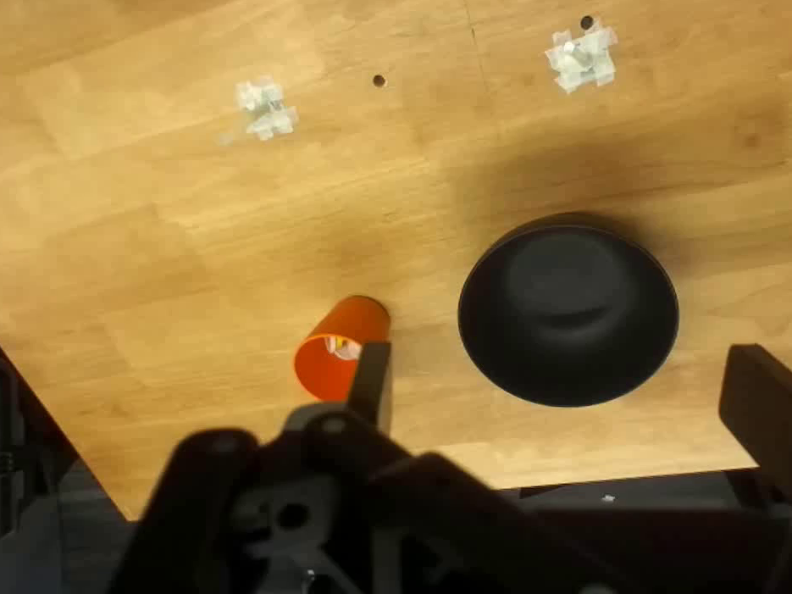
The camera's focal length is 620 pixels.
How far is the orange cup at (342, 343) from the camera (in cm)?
56.0
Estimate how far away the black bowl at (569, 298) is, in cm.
51.2
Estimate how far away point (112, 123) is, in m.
0.539
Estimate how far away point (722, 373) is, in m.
0.565
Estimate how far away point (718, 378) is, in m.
0.569
